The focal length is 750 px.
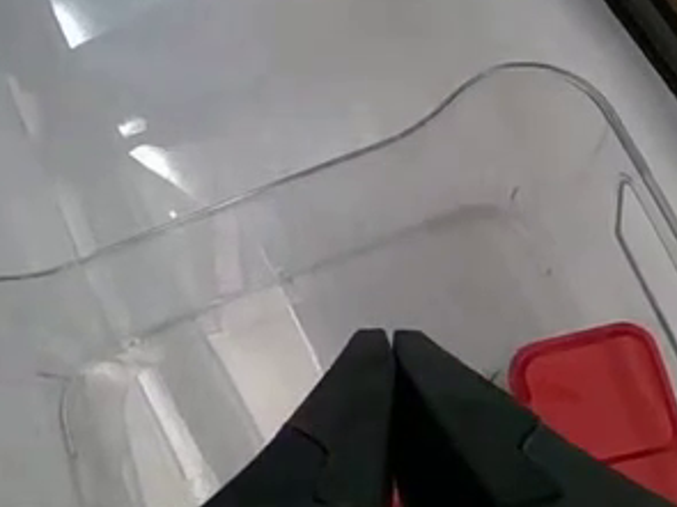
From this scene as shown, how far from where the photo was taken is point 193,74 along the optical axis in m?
0.375

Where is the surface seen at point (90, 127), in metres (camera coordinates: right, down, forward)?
(-0.126, -0.064, 0.373)

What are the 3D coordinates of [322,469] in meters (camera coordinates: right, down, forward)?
(-0.001, 0.019, 0.065)

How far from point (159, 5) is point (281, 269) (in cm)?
16.1

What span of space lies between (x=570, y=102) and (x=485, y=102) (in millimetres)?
39

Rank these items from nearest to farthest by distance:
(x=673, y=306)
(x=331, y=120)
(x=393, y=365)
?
1. (x=393, y=365)
2. (x=673, y=306)
3. (x=331, y=120)

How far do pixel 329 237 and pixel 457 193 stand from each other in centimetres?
6.3

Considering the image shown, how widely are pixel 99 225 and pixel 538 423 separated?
0.316 metres

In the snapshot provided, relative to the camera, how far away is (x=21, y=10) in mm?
397

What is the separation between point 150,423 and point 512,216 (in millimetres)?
188

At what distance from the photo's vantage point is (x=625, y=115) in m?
0.348

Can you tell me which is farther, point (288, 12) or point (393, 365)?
point (288, 12)

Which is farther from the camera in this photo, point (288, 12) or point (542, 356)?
point (288, 12)

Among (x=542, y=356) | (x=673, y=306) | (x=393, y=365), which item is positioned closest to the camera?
(x=393, y=365)

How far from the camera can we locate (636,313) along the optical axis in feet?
1.060

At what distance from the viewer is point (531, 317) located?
1.074 feet

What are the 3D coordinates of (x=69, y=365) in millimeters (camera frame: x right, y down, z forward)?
(-124, 52, 342)

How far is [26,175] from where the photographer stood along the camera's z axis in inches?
14.57

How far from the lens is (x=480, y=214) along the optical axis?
0.342 metres

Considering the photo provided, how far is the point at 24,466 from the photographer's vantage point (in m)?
0.332

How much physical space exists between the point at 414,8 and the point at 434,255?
12.9 centimetres

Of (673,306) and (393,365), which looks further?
(673,306)

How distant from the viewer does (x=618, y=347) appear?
9.31 inches
